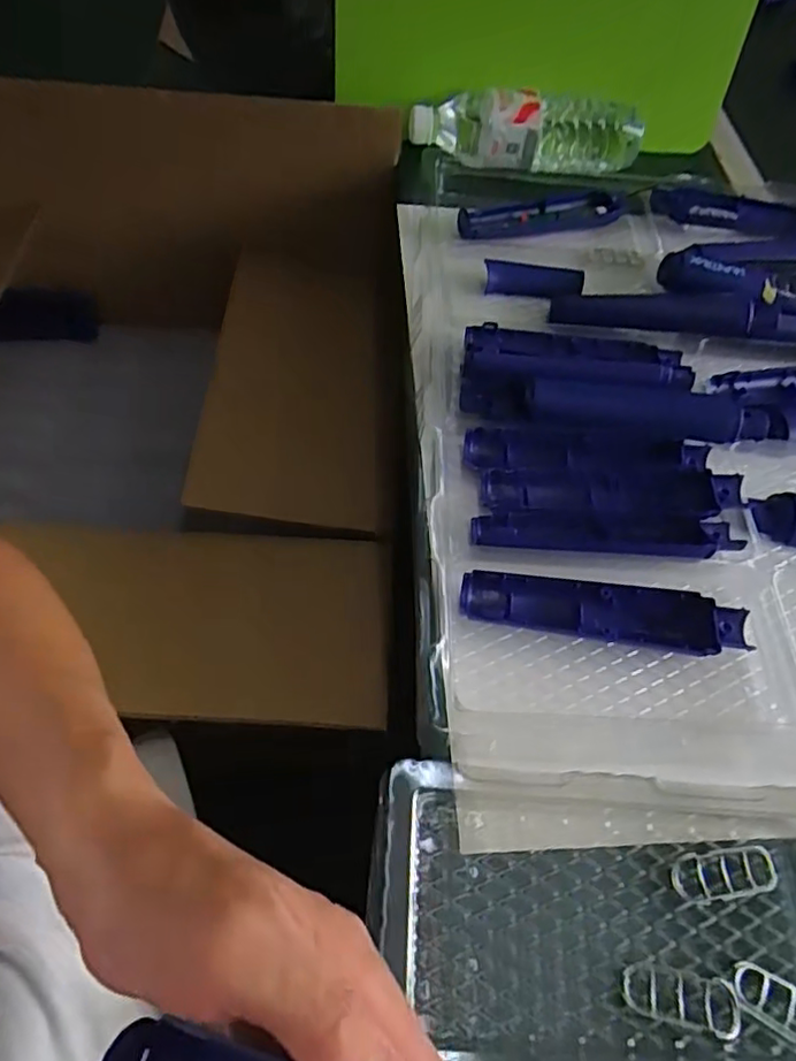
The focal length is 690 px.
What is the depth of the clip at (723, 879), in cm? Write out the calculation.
Edge pixels: (670, 883), (775, 865)
True size: about 5.3 cm
Size in pixels = sqrt((775 - 670)^2 + (883 - 865)^2) = 107 px
Distance from the camera = focal length * true size / size in pixels = 690 * 5.3 / 107 = 34.2 cm
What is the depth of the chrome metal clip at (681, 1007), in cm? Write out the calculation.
Edge pixels: (621, 979), (741, 1016)
True size: about 5.7 cm
Size in pixels = sqrt((741 - 621)^2 + (1016 - 979)^2) = 126 px
Distance from the camera = focal length * true size / size in pixels = 690 * 5.7 / 126 = 31.2 cm
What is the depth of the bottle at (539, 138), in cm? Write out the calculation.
Edge pixels: (408, 120), (641, 142)
True size: about 23.7 cm
Size in pixels = sqrt((641 - 408)^2 + (142 - 120)^2) = 234 px
Distance from the camera = focal length * true size / size in pixels = 690 * 23.7 / 234 = 69.9 cm
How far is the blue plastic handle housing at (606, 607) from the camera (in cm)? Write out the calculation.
Edge pixels: (461, 590), (745, 632)
True size: about 17.3 cm
Size in pixels = sqrt((745 - 461)^2 + (632 - 590)^2) = 287 px
Distance from the camera = focal length * true size / size in pixels = 690 * 17.3 / 287 = 41.6 cm
